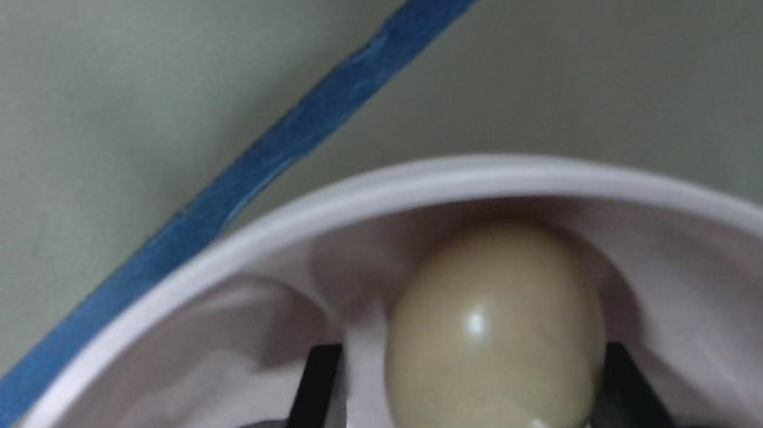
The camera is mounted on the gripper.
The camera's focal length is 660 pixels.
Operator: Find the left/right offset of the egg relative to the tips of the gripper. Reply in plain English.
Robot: Around 0.2 cm right.
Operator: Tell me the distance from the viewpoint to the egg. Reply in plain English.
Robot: Depth: 12.1 cm.
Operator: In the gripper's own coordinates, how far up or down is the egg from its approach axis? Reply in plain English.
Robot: A correction of 2.2 cm up.
